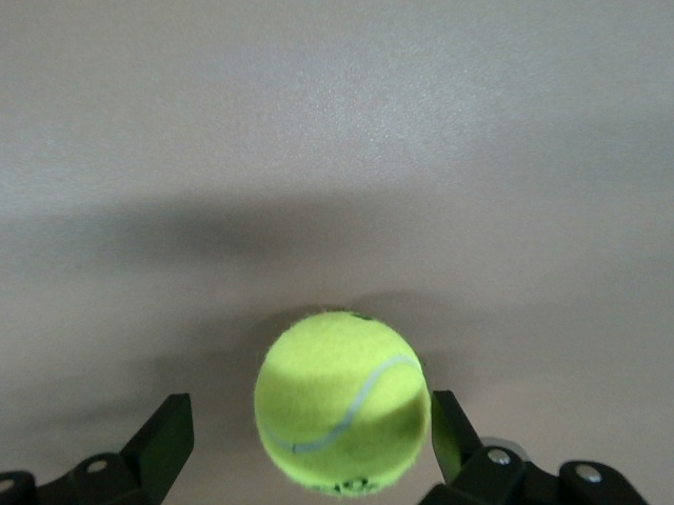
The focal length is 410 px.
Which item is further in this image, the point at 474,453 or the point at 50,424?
the point at 50,424

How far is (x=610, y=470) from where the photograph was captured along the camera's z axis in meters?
0.096

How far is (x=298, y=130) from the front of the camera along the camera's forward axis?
0.543ft

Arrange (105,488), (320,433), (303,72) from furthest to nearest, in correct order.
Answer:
(303,72), (320,433), (105,488)

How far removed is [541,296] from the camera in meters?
0.185

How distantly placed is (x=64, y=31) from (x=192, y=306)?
11.8cm

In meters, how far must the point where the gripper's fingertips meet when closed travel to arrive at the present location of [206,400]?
0.056

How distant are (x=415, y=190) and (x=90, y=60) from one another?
5.46 inches

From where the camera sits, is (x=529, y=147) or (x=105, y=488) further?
(x=529, y=147)

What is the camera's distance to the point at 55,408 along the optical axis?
18.4 cm

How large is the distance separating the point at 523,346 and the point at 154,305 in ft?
0.553

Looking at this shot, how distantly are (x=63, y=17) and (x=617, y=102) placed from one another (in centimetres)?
22.3

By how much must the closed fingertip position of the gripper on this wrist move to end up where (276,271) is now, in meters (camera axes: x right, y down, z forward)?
(-0.016, -0.052, 0.013)

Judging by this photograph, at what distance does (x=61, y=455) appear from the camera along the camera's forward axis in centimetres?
18.9

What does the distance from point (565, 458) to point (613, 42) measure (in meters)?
0.193

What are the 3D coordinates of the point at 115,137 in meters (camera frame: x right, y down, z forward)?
(-0.090, -0.047, 0.163)

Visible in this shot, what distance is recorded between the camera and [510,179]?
0.569ft

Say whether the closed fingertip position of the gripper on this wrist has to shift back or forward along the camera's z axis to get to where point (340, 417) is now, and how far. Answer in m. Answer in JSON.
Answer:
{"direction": "back", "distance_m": 0.031}

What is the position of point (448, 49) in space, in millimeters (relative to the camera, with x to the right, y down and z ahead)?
(43, -82, 162)

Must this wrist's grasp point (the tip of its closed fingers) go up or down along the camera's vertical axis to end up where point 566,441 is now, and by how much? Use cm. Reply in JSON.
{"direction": "down", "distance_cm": 3.3}

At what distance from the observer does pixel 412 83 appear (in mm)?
164

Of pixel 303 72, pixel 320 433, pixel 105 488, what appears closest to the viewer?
pixel 105 488

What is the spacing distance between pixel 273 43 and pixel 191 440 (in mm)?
154

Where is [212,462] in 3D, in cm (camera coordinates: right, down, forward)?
(-6.1, 10.0, 19.4)

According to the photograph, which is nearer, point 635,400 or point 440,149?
point 440,149

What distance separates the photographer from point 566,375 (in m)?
0.193

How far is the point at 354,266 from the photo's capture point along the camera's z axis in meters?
0.178
